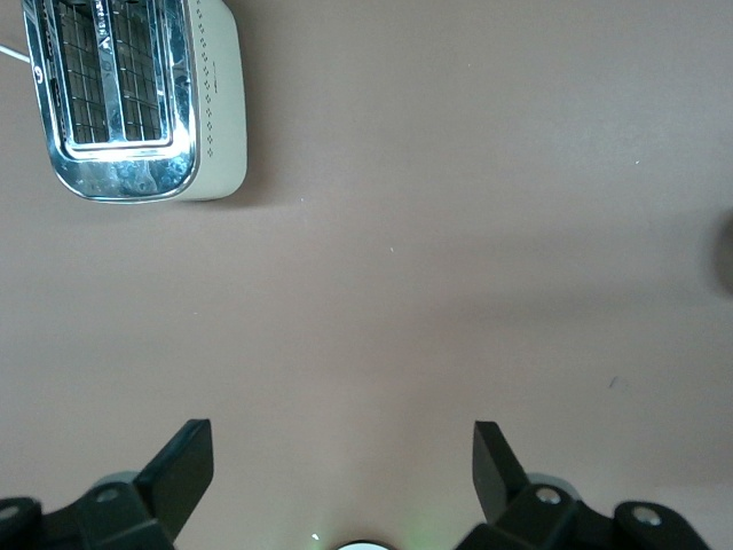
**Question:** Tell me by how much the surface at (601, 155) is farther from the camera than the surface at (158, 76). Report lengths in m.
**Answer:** 0.164 metres

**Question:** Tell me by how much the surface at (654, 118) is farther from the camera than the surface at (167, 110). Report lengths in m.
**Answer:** 0.148 metres

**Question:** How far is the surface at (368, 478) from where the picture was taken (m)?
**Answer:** 0.681 metres

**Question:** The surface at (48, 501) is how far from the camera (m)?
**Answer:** 0.709 metres

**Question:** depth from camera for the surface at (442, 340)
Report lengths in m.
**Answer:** 0.635 metres

